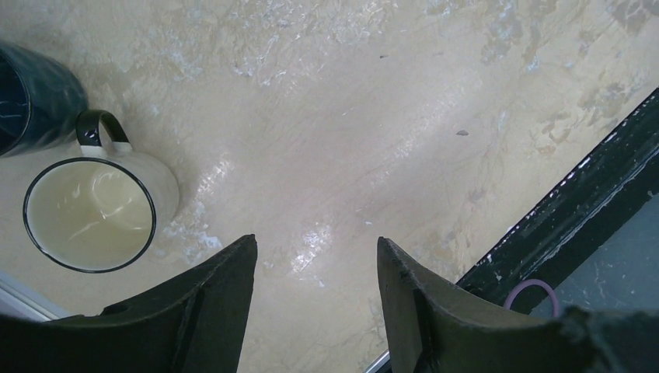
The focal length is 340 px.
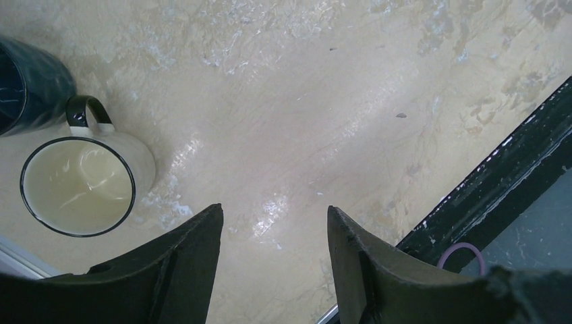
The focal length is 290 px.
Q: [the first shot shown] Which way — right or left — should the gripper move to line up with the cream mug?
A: left
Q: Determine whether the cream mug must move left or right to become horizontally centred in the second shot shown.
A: right
